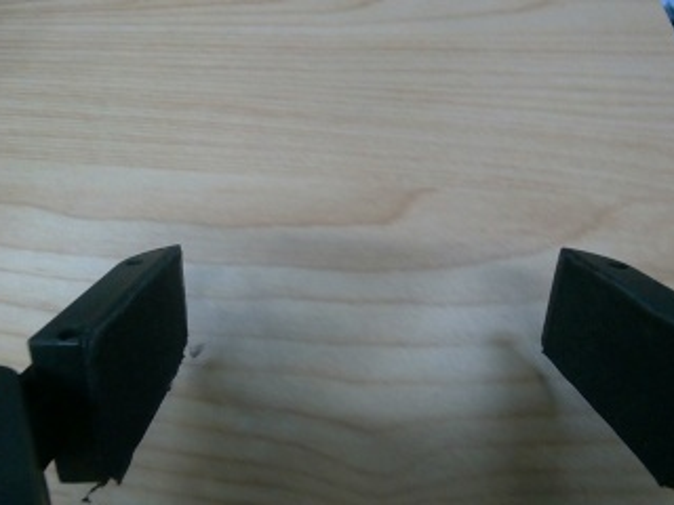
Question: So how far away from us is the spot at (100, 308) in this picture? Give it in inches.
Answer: That's 2.6 in.

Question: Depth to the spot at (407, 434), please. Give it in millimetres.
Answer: That's 99 mm.

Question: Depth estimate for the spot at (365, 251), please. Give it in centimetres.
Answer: I'd estimate 12.1 cm.

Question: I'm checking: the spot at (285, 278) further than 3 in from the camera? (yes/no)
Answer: yes

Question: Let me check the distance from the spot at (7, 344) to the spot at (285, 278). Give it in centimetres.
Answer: I'd say 6.9 cm.

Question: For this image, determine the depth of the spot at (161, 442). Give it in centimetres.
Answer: Somewhere near 9.7 cm.

